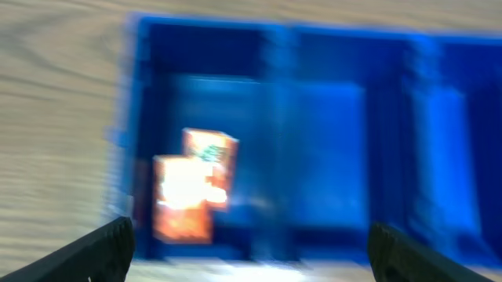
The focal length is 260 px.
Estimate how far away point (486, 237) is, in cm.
20.7
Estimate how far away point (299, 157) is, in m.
0.23
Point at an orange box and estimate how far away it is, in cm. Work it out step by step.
Pixel: (182, 216)
Edges: (183, 157), (183, 243)
Size in pixels = 243 − 157 = 86 px
Real size ≈ 6.6 cm
Distance = focal length × real size / size in pixels = 260 × 6.6 / 86 = 20.0 cm
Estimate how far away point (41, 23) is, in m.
0.25
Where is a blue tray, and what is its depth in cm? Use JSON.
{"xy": [359, 110], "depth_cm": 24.4}
